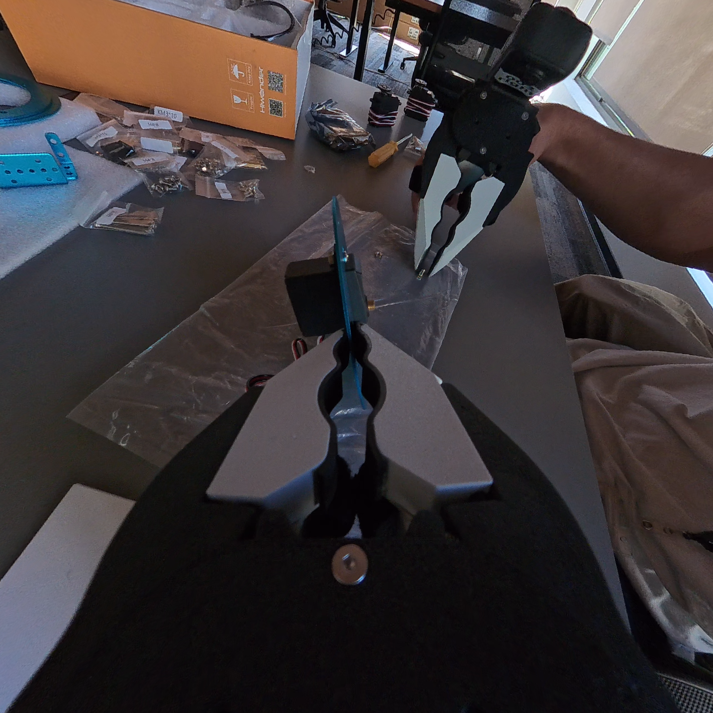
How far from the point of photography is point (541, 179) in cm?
259.8

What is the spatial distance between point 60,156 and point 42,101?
81 mm

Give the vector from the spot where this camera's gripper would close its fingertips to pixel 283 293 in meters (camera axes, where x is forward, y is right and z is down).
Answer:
(0.096, -0.060, -0.038)

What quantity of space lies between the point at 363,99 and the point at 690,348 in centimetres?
65.3

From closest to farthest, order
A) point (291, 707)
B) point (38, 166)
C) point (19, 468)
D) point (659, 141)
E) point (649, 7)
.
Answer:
point (291, 707)
point (19, 468)
point (38, 166)
point (659, 141)
point (649, 7)

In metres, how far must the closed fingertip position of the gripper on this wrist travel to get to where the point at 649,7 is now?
4.542

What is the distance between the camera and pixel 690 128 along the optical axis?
1.842 metres

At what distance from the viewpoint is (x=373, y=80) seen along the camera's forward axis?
9.970ft

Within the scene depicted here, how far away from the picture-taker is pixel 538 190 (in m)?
2.428

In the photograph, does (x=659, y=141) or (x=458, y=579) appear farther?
(x=659, y=141)

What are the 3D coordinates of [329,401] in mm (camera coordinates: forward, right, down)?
(99, -9, 15)

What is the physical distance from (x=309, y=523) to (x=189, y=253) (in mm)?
228

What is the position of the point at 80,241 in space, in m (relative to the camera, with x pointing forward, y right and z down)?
(0.231, -0.213, -0.089)

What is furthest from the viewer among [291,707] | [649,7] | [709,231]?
[649,7]

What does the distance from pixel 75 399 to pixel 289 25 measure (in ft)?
1.853

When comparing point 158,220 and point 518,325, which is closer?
point 158,220

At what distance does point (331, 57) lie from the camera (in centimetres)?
309.7

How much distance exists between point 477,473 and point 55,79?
56.2 cm

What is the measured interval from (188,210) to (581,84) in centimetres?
529.7

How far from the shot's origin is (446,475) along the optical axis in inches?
2.69

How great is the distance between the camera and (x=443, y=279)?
30.7 centimetres

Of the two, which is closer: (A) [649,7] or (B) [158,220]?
(B) [158,220]

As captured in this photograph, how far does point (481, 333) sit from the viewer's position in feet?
0.907

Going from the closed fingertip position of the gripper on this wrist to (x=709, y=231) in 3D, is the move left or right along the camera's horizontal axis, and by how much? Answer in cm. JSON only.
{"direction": "right", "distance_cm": 35.3}

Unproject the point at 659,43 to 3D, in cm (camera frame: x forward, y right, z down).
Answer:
(230.7, 233.6, -241.3)

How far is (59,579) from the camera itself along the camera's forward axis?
131 millimetres

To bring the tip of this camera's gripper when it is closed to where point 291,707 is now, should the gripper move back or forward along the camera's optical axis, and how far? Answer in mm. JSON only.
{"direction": "back", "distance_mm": 116}
